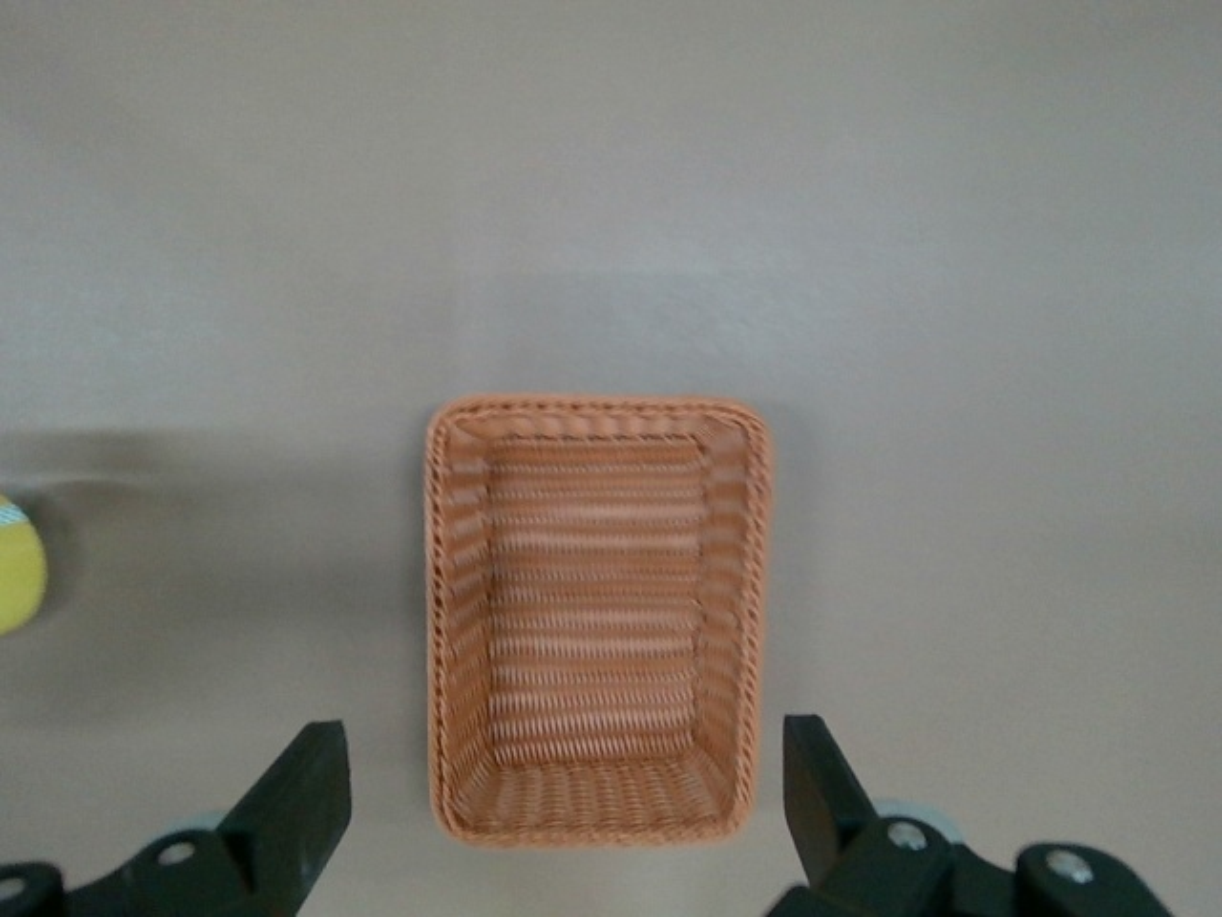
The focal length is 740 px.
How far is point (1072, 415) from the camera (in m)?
0.586
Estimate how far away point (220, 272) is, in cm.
55.4
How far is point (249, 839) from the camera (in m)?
0.112
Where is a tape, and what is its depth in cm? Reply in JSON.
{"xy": [14, 564], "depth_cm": 53.2}
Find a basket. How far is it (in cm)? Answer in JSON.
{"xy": [596, 614], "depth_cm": 59.5}
